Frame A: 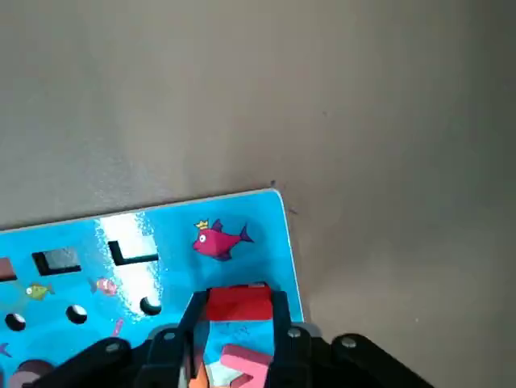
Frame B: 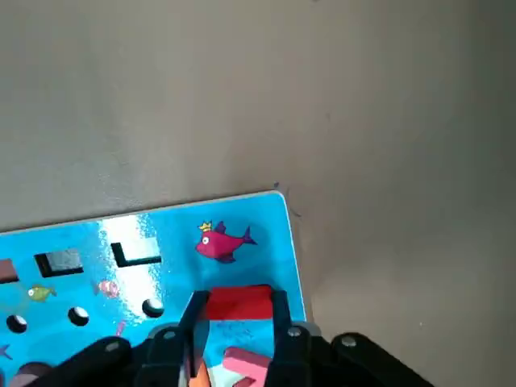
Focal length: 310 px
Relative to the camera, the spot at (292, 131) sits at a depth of 14.3 cm.
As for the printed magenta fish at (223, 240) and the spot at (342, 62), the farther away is the printed magenta fish at (223, 240).
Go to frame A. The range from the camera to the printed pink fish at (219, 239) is 15.7 cm.
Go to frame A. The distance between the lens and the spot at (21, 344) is 18.4 cm.
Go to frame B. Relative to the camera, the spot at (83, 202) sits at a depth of 16.1 cm.
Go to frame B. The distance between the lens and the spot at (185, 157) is 15.1 cm.
